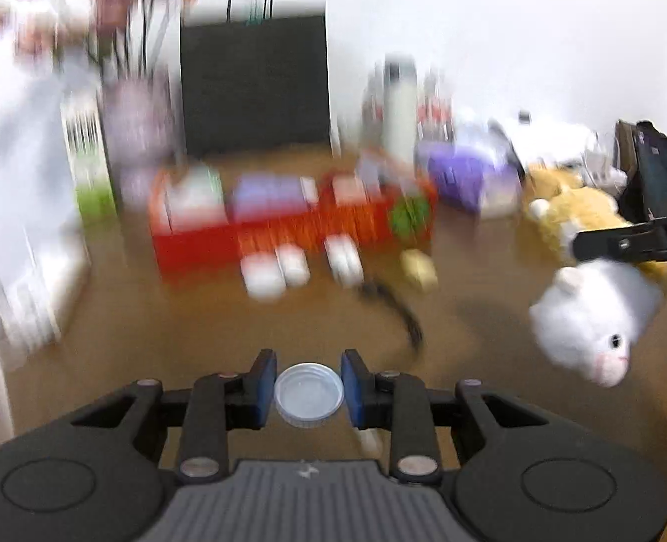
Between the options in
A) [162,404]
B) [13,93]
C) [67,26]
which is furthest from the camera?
[13,93]

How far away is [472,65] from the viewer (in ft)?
2.40

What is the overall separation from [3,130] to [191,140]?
47.0cm

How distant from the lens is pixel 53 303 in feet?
0.95

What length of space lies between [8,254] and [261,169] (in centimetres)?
68.0

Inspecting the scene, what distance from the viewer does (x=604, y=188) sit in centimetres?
72.0

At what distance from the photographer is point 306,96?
0.58 m

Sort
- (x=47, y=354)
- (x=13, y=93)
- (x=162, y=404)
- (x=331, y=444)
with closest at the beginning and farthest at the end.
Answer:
(x=162, y=404) → (x=331, y=444) → (x=47, y=354) → (x=13, y=93)

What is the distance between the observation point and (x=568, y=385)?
24.1 centimetres

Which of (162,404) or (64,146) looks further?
(64,146)

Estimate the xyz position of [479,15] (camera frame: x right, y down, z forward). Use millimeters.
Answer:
(353, -594, 671)

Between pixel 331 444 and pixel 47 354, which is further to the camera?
pixel 47 354

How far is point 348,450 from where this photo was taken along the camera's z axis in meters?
0.21

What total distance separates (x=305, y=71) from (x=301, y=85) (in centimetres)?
2.7

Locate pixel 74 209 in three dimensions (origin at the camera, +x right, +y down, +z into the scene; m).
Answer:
(-0.554, -0.131, 0.652)

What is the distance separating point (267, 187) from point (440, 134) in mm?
438

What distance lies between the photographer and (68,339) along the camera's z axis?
0.28m

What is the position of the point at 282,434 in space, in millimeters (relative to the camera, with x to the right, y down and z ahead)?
(-31, 104, 219)

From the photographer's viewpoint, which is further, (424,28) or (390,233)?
(424,28)

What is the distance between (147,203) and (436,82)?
635 millimetres

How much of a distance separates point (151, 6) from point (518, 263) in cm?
63.4

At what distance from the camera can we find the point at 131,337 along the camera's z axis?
0.29 metres

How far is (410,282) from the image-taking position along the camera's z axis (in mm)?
374
